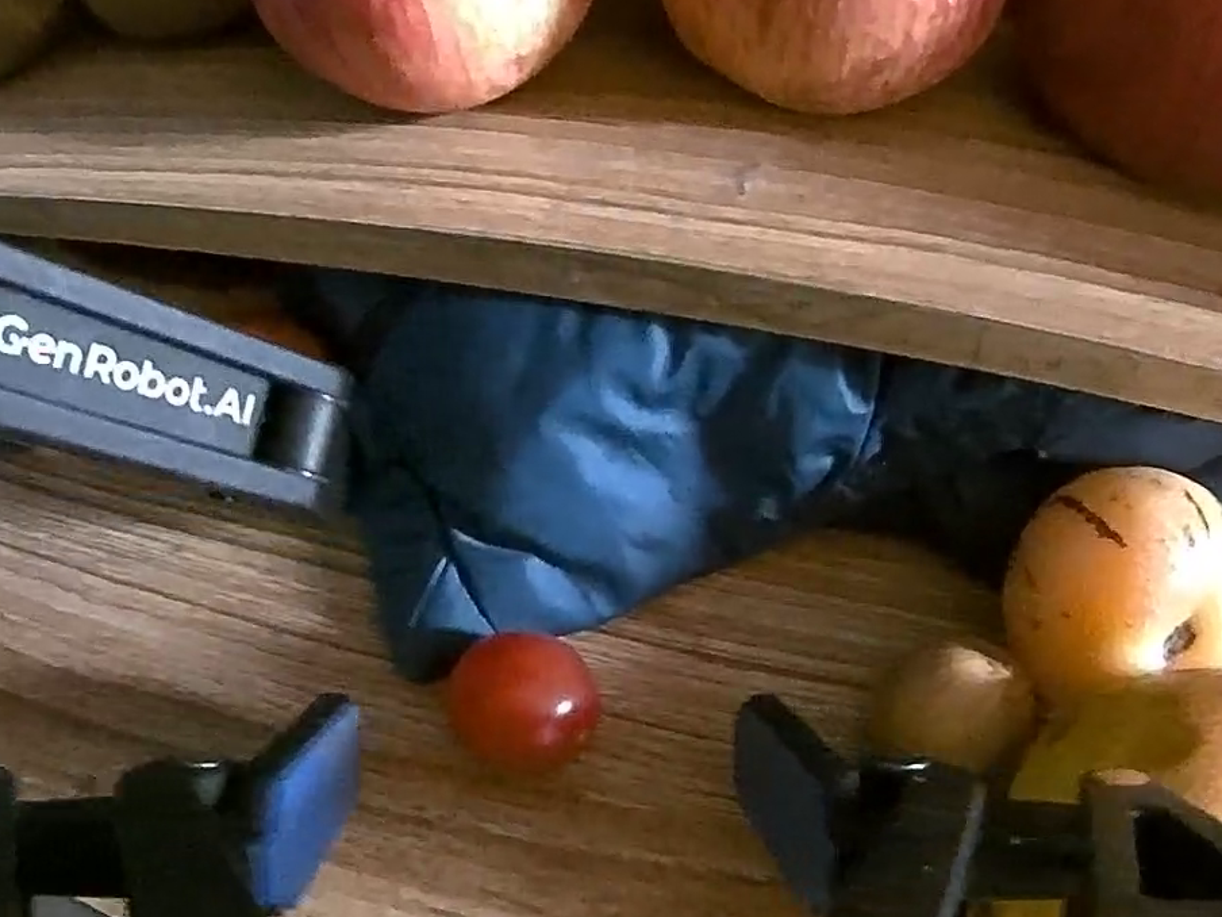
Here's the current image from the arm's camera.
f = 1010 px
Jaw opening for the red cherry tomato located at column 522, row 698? ~2.5 centimeters
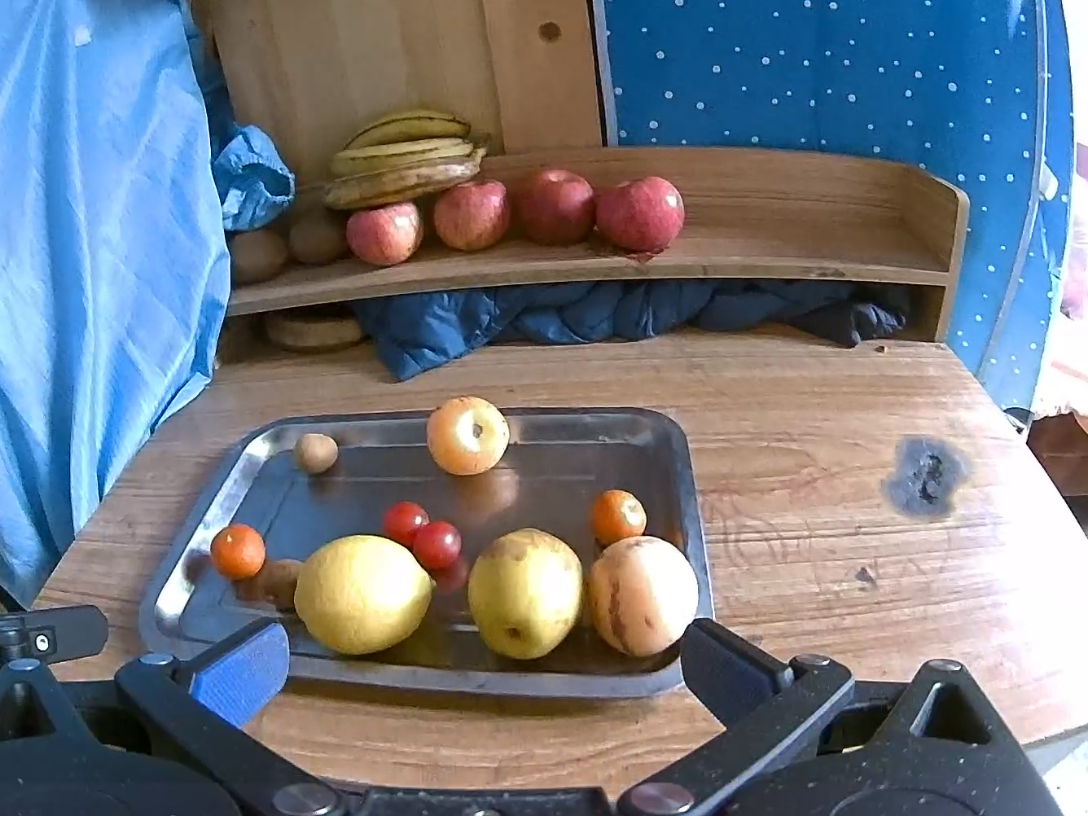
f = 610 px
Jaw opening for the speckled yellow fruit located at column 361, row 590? ~5.8 centimeters
